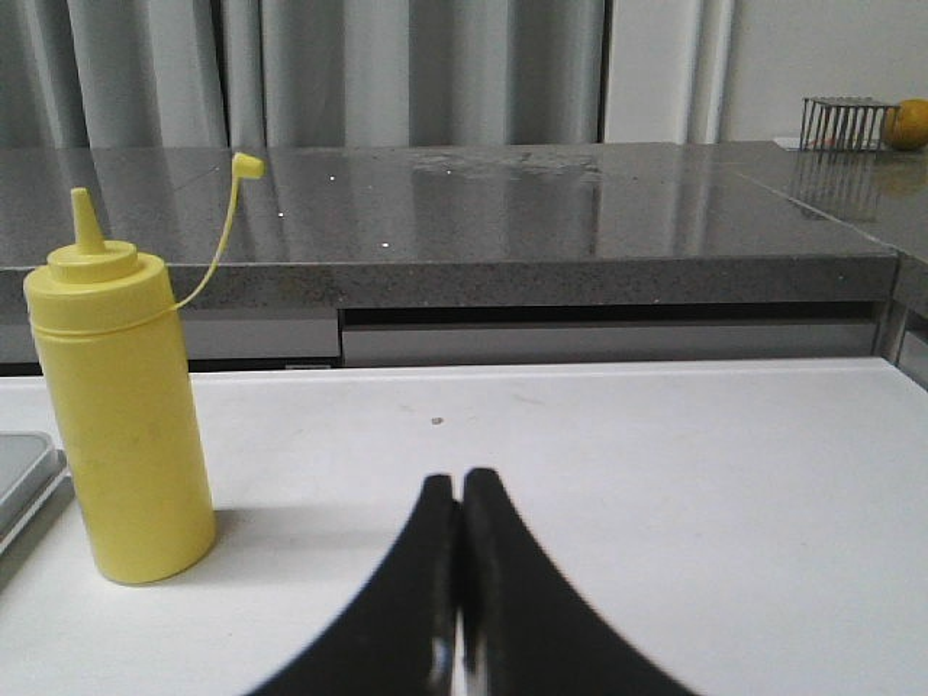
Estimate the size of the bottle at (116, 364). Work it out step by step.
True span ≈ 19.7 cm
Edge pixels: (73, 191), (169, 575)
Span in pixels = √((169 − 73)² + (575 − 191)²) = 396 px
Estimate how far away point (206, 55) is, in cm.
109.0
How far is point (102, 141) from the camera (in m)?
1.14
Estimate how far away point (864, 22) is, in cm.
109.1
